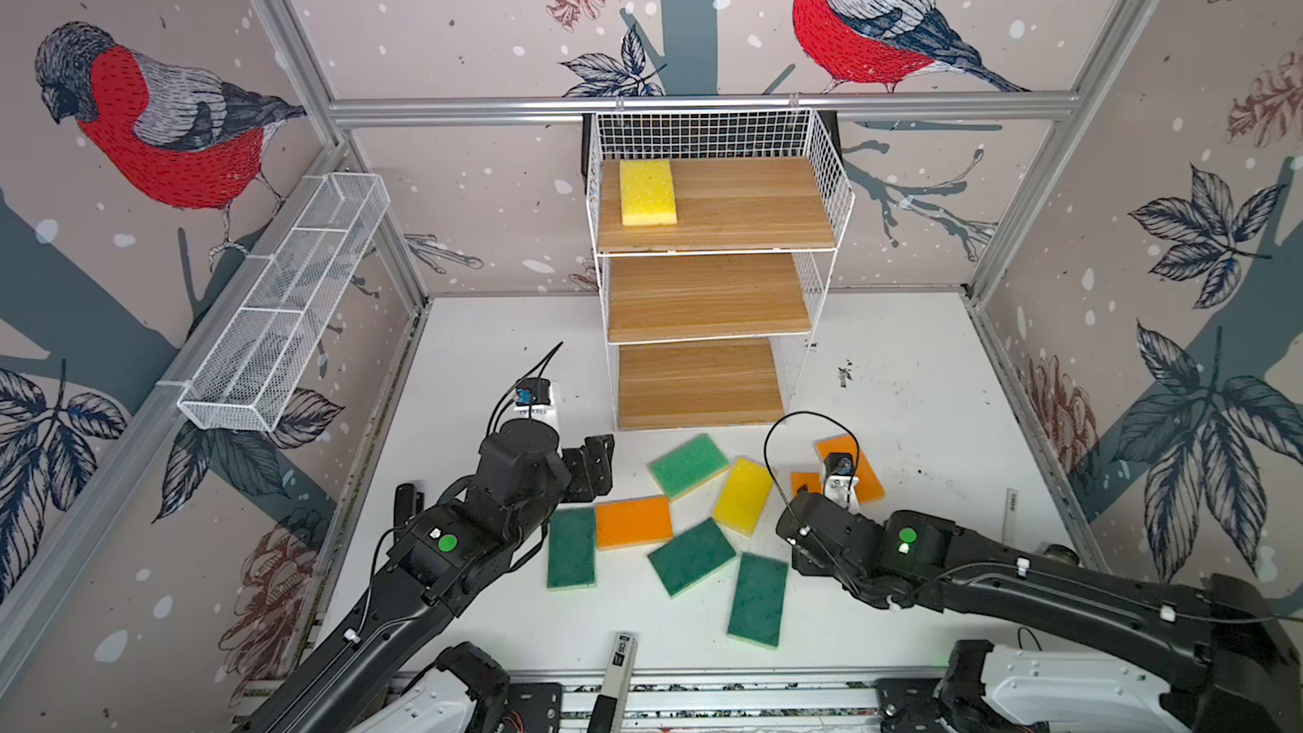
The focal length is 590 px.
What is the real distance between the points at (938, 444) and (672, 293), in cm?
53.0
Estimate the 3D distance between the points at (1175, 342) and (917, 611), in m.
0.550
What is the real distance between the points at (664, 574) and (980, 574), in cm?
45.8
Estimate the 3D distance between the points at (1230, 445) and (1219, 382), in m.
0.075
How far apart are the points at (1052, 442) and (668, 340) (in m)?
0.734
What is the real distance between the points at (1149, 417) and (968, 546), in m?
0.483
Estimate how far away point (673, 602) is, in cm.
84.0
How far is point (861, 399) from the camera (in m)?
1.068
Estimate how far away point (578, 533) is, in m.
0.886
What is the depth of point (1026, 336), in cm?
111.6
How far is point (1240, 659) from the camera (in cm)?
40.6
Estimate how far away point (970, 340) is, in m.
1.164
